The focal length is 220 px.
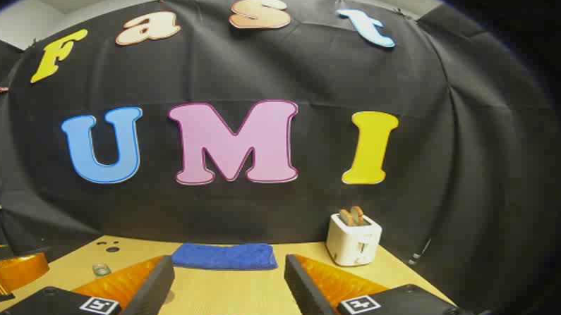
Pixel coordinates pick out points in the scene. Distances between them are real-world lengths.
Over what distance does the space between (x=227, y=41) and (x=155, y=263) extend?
671 mm

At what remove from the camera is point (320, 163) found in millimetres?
665

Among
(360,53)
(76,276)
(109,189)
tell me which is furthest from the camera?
(360,53)

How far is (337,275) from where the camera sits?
105mm

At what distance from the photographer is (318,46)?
605 millimetres

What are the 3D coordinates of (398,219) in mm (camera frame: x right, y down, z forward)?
(531, 262, 765)

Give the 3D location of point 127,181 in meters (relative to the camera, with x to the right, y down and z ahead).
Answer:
(-0.484, 0.073, 0.553)

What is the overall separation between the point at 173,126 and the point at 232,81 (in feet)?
0.75

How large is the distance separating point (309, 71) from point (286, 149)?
295 millimetres

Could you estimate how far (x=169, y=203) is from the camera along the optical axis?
1.950 feet

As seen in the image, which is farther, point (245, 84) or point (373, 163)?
point (373, 163)

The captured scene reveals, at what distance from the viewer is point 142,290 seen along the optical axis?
0.07 meters

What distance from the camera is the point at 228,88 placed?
0.58m

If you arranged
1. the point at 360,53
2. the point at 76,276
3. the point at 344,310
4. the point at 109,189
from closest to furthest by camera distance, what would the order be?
the point at 344,310 → the point at 76,276 → the point at 109,189 → the point at 360,53

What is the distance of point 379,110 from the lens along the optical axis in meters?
0.68

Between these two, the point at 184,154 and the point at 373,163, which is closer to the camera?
the point at 184,154

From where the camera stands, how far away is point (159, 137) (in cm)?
55.9

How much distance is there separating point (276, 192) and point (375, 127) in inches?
17.04

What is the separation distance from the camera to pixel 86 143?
47.8 cm

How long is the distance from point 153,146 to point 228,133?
0.760ft

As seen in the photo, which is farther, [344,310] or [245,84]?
[245,84]

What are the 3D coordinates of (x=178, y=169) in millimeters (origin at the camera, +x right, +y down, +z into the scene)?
(-300, 35, 586)

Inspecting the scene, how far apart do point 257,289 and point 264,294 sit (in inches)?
1.38
